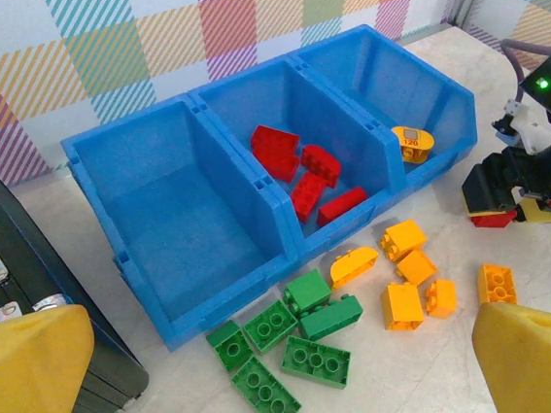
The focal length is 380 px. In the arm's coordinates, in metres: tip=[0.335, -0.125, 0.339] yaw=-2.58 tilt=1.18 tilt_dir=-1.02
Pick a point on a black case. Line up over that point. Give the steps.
Black case: pixel (31, 277)
Going straight down, the gripper lands: below the picture
Gap right in the picture ≈ -0.135 m
Gap up in the picture ≈ 0.065 m
Picture right, in the arm's axes = (cos(yaw), sin(yaw)) = (cos(-2.58), sin(-2.58)) = (-0.846, -0.533)
Picture up, in the arm's axes = (-sin(yaw), cos(yaw)) = (0.533, -0.846)
Move = gap right × picture right + gap up × picture up = -0.135 × (-0.846, -0.533) + 0.065 × (0.533, -0.846) = (0.149, 0.017) m
Goal = tip + move = (0.335, -0.125) + (0.149, 0.017) = (0.484, -0.108) m
Distance to move = √(0.149² + 0.017²) = 0.150 m
Lined up already (within 0.02 m)? 0.150 ≥ 0.02, so no
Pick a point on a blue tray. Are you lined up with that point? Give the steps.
Blue tray: pixel (167, 209)
Going straight down, the gripper lands: below the picture
Gap right in the picture ≈ -0.133 m
Gap up in the picture ≈ 0.264 m
Picture right, in the arm's axes = (cos(yaw), sin(yaw)) = (cos(-2.58), sin(-2.58)) = (-0.846, -0.533)
Picture up, in the arm's axes = (-sin(yaw), cos(yaw)) = (0.533, -0.846)
Move = gap right × picture right + gap up × picture up = -0.133 × (-0.846, -0.533) + 0.264 × (0.533, -0.846) = (0.253, -0.152) m
Goal = tip + move = (0.335, -0.125) + (0.253, -0.152) = (0.588, -0.277) m
Distance to move = √(0.253² + (-0.152)²) = 0.295 m
Lined up (within 0.02 m)? 0.295 ≥ 0.02, so no
